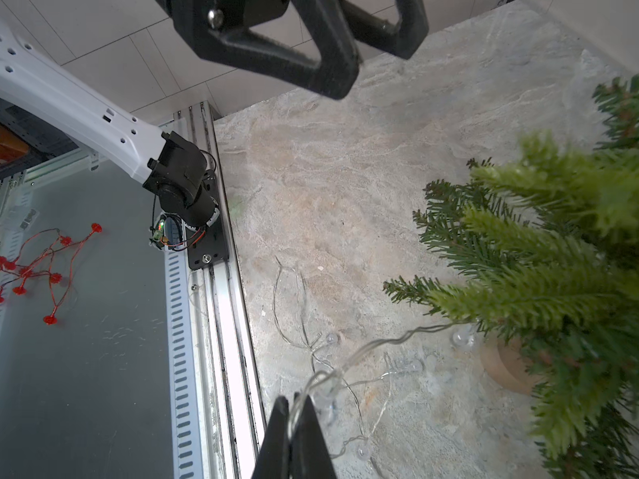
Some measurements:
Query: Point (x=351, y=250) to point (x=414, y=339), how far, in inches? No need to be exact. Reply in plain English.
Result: It comes to 6 in.
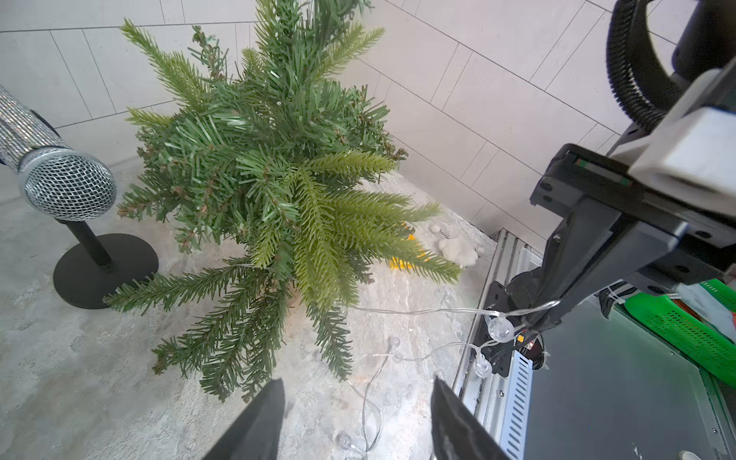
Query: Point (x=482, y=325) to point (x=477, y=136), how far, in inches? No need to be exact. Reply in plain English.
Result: It comes to 17 in.
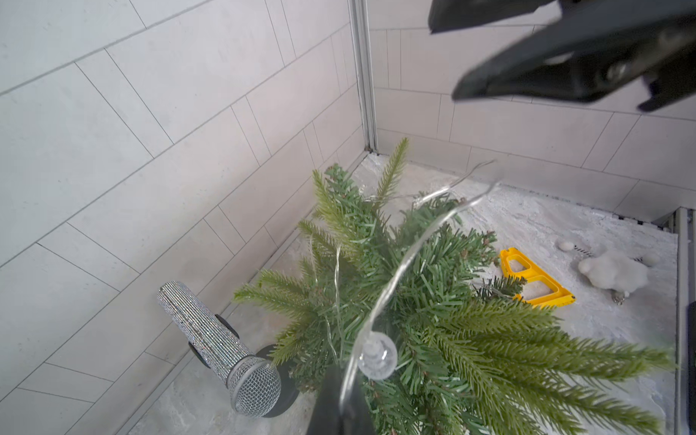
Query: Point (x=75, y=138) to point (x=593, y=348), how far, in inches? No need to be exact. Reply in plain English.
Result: It comes to 22 in.
